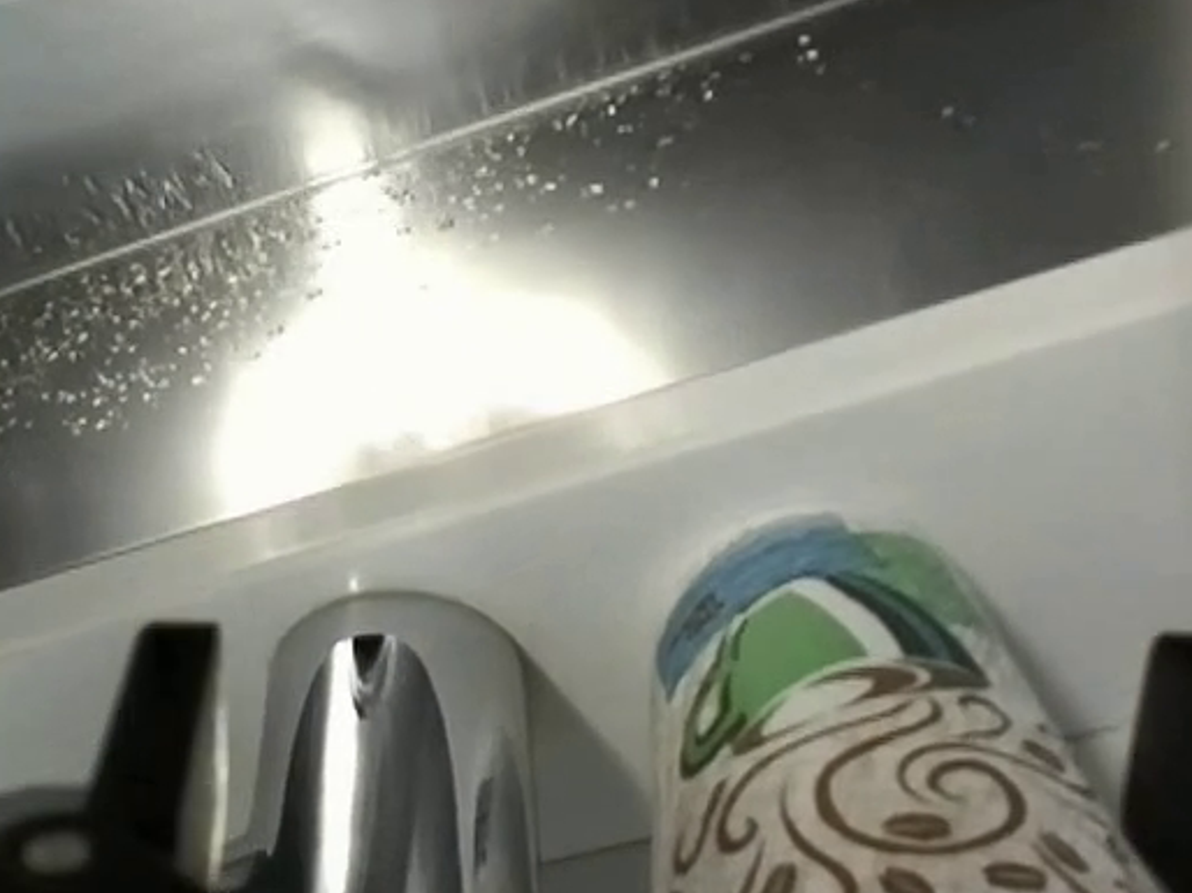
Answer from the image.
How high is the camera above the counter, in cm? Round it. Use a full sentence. The camera is 27 centimeters above the counter.
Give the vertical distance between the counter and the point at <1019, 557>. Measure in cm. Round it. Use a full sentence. Measured up from the counter, the point at <1019, 557> is at 0 centimeters.
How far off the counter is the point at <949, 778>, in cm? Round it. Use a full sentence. The point at <949, 778> is 8 centimeters above the counter.
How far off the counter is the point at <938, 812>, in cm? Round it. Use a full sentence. The point at <938, 812> is 9 centimeters above the counter.
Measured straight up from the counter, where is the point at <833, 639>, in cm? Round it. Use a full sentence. Measured up from the counter, the point at <833, 639> is at 4 centimeters.
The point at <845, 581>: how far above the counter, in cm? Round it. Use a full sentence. Measured up from the counter, the point at <845, 581> is at 3 centimeters.
